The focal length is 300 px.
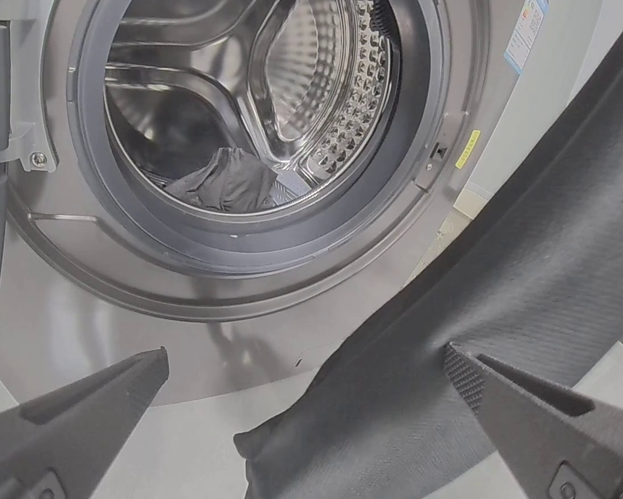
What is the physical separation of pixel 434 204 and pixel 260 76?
340mm

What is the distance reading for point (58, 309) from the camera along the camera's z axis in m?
0.212

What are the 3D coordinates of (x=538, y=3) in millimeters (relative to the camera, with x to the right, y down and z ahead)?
(289, -288, 230)

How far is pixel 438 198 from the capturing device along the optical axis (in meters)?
0.376

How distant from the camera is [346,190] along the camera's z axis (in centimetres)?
35.6

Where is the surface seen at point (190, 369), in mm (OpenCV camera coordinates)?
(-155, 161, 363)

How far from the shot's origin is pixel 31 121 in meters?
0.124

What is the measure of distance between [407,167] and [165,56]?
1.241ft

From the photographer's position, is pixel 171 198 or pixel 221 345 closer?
pixel 171 198

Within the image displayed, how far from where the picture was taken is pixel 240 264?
28.8 centimetres

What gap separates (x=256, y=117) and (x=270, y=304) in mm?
327

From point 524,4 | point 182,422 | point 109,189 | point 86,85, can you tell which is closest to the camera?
point 86,85

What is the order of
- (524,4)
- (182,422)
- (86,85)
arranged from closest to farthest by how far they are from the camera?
(86,85)
(524,4)
(182,422)

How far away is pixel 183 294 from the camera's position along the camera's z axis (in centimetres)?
27.6

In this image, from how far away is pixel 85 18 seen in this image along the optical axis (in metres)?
0.104

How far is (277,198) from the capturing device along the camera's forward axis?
466mm

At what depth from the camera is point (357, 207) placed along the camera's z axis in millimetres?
332

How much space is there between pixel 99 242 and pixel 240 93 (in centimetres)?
34.4

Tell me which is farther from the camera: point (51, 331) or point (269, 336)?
point (269, 336)

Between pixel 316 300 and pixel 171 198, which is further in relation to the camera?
pixel 316 300

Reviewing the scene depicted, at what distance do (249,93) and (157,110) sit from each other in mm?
156

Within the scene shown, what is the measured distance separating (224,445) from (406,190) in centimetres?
45.5

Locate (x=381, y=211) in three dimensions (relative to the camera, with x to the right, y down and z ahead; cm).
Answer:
(8.1, -4.3, 33.5)
